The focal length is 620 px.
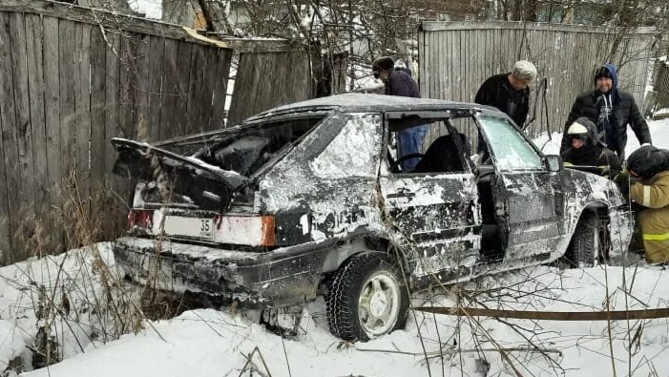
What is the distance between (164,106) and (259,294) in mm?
3303

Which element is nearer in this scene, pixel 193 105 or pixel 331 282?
pixel 331 282

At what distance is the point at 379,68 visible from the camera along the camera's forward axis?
265 inches

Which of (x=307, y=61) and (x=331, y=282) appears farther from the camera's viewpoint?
(x=307, y=61)

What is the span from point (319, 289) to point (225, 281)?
1.96 feet

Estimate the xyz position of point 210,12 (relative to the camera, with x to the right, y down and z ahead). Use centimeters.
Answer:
(-146, -206, 741)

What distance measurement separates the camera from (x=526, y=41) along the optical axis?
10.1m

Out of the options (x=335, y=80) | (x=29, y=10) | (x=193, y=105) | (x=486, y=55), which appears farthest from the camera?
(x=486, y=55)

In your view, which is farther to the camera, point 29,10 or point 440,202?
point 29,10

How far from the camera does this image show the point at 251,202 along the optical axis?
10.6ft

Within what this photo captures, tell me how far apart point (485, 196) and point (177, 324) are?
2.43 m

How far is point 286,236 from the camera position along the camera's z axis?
3.26m

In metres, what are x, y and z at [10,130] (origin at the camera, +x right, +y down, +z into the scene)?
(-2.51, -0.45, 4.84)

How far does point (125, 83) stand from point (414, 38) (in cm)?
402

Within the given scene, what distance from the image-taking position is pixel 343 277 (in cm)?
348

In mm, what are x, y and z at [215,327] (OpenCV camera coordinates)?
(-623, 729, 3203)

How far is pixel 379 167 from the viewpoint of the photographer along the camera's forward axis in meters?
3.77

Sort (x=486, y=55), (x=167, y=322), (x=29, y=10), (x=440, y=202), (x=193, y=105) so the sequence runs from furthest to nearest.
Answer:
(x=486, y=55) → (x=193, y=105) → (x=29, y=10) → (x=440, y=202) → (x=167, y=322)

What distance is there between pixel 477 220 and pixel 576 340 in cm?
120

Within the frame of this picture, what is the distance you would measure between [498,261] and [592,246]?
4.24ft

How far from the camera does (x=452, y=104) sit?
172 inches

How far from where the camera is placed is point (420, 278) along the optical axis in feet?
13.5

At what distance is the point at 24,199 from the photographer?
4988mm
